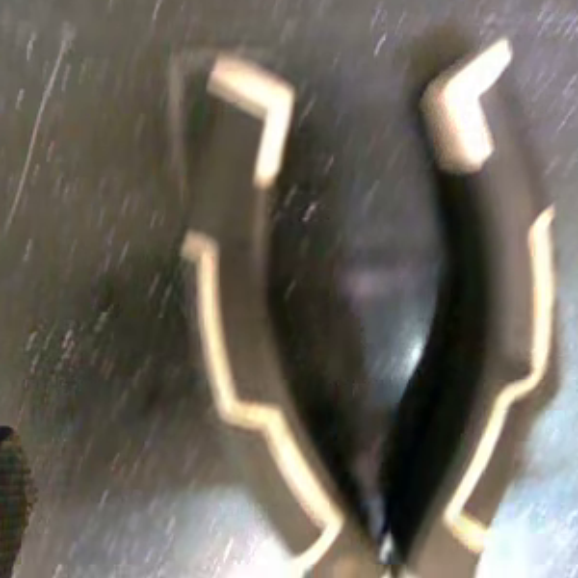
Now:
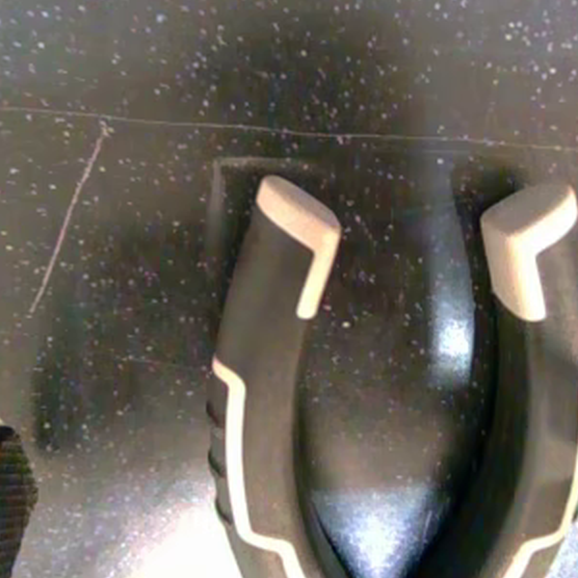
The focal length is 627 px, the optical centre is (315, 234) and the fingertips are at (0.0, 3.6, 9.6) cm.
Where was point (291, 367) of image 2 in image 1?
[259, 234]
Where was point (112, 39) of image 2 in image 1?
out of view
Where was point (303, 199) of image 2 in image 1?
[254, 67]
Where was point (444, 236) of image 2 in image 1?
[393, 117]
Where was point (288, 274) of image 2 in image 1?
[246, 139]
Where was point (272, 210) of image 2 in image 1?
[226, 76]
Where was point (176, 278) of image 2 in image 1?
[145, 178]
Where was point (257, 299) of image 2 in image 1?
[222, 173]
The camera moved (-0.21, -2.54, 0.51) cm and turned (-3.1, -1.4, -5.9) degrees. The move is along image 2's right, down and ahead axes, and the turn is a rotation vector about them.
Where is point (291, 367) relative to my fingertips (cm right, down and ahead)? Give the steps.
Match in image 1: (259, 234)
Lens distortion: small
With the camera's turn undone = (259, 234) rotated by (3.1, 1.4, 5.9) degrees = (276, 195)
Shift in y = 195 - 367 = -172 px
Pixels from centre = 195 - 234 = -39 px
Depth = (focal length * move down - pixels from centre * move ahead) / shift = (627 * (-2.54) - (-39) * 0.51) / (-172) = (-1592.58 - (-19.89)) / (-172) = -1572.69 / (-172) = 9.1 cm
Right of the camera = (x - centre x) * depth / focal length = (291 - 315) * 9.1 / 627 = -0.3 cm
Down from the camera = (y - centre y) * depth / focal length = (367 - 234) * 9.1 / 627 = 1.9 cm
From the fingertips = (right, down, depth) - fingertips = (-0.3, 1.9, 9.1) - (0.0, 3.6, 9.6) = (-0.3, -1.7, -0.5) cm
Between the fingers? maybe
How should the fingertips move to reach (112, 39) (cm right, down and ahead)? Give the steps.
Match in image 1: out of view, so can't triangulate
Estimated depth: about 9.1 cm
Right of the camera = (x - centre x) * depth / focal length = (112 - 315) * 9.1 / 627 = -2.9 cm
Down from the camera = (y - centre y) * depth / focal length = (39 - 234) * 9.1 / 627 = -2.8 cm
From the fingertips = (right, down, depth) - fingertips = (-2.9, -2.8, 9.1) - (0.0, 3.6, 9.6) = (-2.9, -6.4, -0.5) cm
Between the fingers? no
